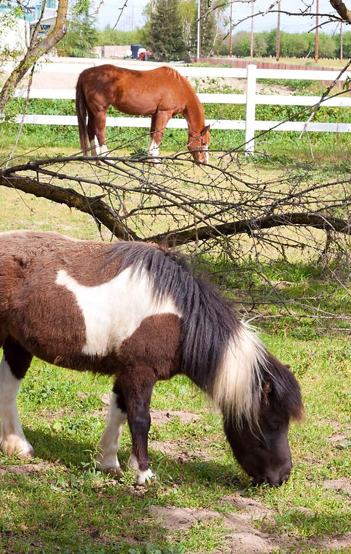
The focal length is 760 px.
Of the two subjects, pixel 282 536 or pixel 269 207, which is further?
pixel 269 207

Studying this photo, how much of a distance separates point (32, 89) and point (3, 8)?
2.95 metres

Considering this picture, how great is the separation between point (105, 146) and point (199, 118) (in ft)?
7.44

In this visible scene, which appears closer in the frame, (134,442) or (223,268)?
(134,442)

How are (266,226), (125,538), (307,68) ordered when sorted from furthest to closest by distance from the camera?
(307,68) > (266,226) > (125,538)

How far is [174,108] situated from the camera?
15.0 metres

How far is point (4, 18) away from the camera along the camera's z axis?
8.99m

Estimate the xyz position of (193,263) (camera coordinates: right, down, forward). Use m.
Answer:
(0.13, -0.10, 5.48)

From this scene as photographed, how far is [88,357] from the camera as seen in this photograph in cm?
430

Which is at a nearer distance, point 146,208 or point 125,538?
point 125,538

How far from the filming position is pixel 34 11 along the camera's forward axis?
1284cm

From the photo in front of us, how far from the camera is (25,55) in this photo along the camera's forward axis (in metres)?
9.95

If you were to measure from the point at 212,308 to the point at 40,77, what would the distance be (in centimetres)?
2671

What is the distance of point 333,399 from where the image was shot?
5754 mm

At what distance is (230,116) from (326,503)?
1484cm

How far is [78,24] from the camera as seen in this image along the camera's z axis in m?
12.5

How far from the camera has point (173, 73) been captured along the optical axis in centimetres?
1509

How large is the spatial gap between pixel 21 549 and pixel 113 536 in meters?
0.45

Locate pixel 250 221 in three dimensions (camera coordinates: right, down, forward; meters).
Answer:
(0.59, -0.44, 6.05)

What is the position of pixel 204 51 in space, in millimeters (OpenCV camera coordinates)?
(2335, -18226, 60703)

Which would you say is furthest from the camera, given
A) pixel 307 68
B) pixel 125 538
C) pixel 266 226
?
pixel 307 68

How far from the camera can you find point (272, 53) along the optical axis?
68.4 metres

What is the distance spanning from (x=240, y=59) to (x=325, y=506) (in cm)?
4732
